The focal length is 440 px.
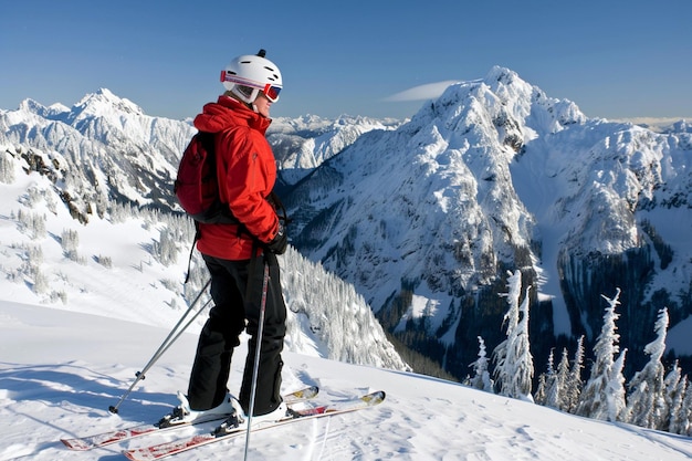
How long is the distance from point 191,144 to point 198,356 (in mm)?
2472

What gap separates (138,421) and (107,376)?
1.79 meters

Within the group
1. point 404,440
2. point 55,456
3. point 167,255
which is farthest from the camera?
point 167,255

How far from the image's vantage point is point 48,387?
5.85 meters

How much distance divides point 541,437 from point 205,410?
4.48m

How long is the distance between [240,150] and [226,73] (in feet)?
3.76

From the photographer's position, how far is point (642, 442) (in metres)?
7.33

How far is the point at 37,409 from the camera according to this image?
201 inches

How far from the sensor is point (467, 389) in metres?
9.49

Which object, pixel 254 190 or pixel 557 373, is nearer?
pixel 254 190

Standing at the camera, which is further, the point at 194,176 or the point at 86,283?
the point at 86,283

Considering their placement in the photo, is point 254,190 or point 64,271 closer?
point 254,190

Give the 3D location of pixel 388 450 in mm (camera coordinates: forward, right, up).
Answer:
(4930, 478, -2471)

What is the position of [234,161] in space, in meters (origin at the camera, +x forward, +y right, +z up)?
(4.35, -1.10, 0.68)

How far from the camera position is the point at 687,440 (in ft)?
27.5

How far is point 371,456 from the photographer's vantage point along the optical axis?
188 inches

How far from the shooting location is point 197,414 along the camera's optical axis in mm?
5141

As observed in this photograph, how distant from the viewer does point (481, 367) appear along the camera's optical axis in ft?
103

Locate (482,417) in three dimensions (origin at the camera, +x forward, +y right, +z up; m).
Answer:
(6.61, 2.05, -2.81)

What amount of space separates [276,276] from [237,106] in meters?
1.94

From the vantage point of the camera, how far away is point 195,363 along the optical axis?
5227 mm

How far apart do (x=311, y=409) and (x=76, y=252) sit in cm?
6714

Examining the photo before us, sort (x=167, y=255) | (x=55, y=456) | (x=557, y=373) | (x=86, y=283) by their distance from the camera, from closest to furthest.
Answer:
(x=55, y=456)
(x=557, y=373)
(x=86, y=283)
(x=167, y=255)
